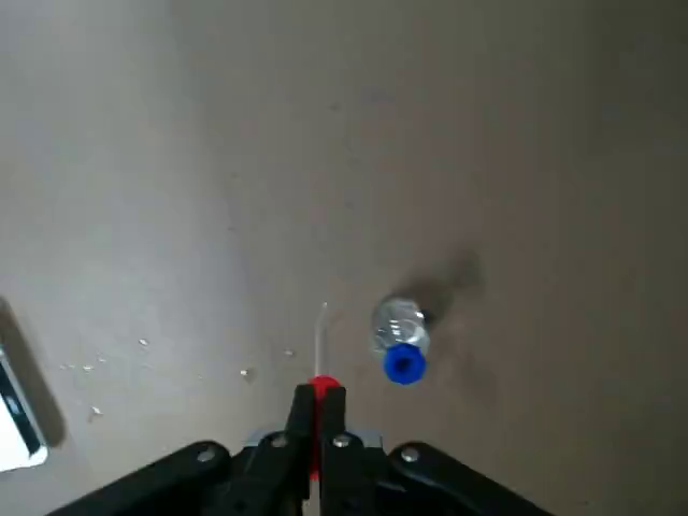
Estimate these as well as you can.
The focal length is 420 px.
Input: Camera distance of the point at <490, 482>? Round it.
Output: Relative to the camera, the point at <490, 482> sits at a depth of 9 cm.
Input: closer to camera: the dropper bottle at <401, 335> or the point at <82, 206>?
Output: When the dropper bottle at <401, 335> and the point at <82, 206> are compared by distance to the camera, the closer is the dropper bottle at <401, 335>.
Input: Report the depth value at the point at <464, 33>. Round it.
Output: The point at <464, 33> lies at roughly 39 cm from the camera.
Input: What depth would a depth sensor at the camera report for the point at <125, 147>? Round it.
Output: The camera is separated from the point at <125, 147> by 42 cm.
Input: camera to the point at <548, 128> distance pls
Round it.
Output: The estimated depth of the point at <548, 128> from the camera is 41 cm.
Input: Could you estimate how far the point at <307, 398> is from the camera? Round it.
Output: The depth of the point at <307, 398> is 14 cm.
Input: Tell me the distance between the camera and the point at <429, 44>. Round it.
Output: The camera is separated from the point at <429, 44> by 39 cm.
Input: what is distance between the point at <548, 128> and the dropper bottle at <401, 335>
Round it.
Output: Measured in 3D, the distance from the point at <548, 128> to the dropper bottle at <401, 335> is 25 cm.
